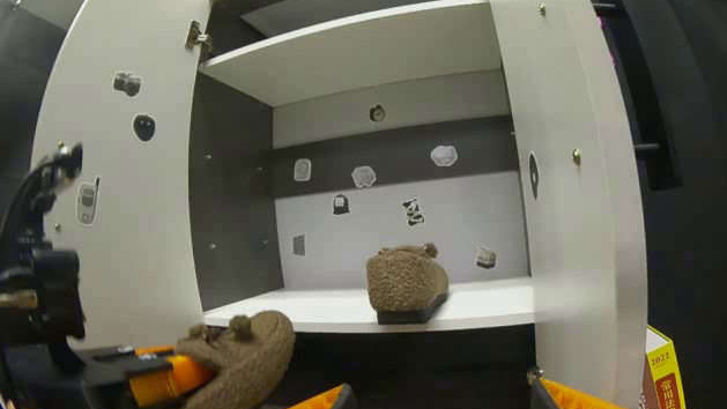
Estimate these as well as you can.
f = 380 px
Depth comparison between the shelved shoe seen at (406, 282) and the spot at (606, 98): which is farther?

Of the shelved shoe seen at (406, 282) and the spot at (606, 98), the one sitting further away is the shelved shoe seen at (406, 282).

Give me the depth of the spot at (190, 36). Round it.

From where the picture was taken, the spot at (190, 36) is about 48 cm away.

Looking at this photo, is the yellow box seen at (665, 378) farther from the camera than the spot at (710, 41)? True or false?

False

